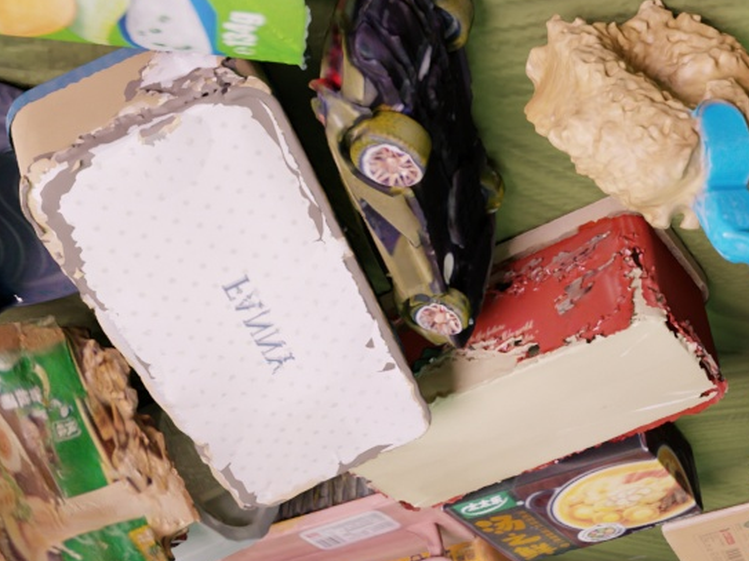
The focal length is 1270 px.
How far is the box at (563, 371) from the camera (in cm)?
55.0
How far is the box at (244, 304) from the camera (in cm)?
44.6
